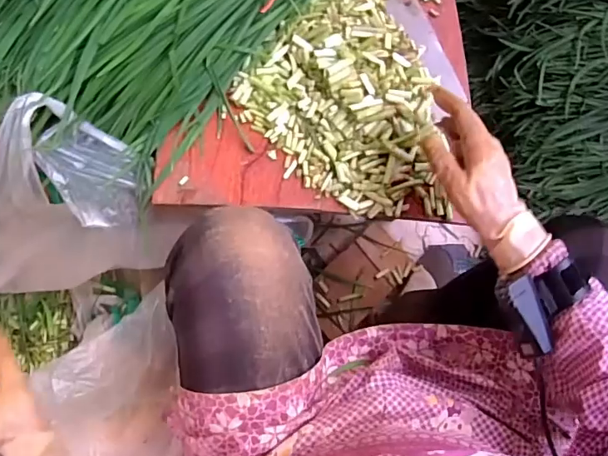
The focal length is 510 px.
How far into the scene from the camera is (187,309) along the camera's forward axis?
0.421m

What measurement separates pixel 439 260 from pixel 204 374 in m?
0.587

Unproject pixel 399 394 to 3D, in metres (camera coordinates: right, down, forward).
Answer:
(0.089, 0.143, 0.434)

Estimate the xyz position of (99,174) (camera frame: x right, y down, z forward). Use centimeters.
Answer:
(-23.6, -6.8, 56.6)

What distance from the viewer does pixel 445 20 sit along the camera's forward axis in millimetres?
631

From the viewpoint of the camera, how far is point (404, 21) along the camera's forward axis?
0.620m

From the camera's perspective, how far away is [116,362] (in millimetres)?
599

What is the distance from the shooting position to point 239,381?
406 mm

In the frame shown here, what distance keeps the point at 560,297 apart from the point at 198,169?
0.402m

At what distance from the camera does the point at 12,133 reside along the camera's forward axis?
1.540ft

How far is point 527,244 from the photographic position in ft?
1.364

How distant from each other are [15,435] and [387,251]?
25.76 inches

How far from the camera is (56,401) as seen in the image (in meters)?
0.540

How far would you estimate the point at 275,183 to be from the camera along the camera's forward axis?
0.580 meters

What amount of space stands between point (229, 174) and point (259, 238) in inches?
6.98

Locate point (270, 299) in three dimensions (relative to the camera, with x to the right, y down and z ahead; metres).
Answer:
(-0.027, 0.058, 0.415)

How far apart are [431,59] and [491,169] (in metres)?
0.234
